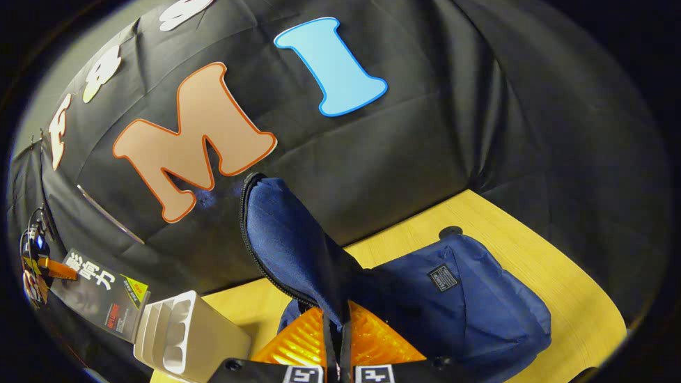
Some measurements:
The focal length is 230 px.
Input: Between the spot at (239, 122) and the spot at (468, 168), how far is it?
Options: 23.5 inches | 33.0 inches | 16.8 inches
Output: 23.5 inches
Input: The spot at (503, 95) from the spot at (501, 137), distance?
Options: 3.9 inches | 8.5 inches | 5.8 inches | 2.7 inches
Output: 5.8 inches
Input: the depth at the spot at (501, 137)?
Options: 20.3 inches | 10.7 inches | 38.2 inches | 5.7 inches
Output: 20.3 inches
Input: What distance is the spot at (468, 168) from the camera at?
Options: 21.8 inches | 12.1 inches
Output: 21.8 inches
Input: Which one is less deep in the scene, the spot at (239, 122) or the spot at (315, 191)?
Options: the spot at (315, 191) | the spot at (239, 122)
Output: the spot at (239, 122)
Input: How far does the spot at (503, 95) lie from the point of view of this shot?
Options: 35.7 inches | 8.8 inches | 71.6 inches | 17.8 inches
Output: 17.8 inches
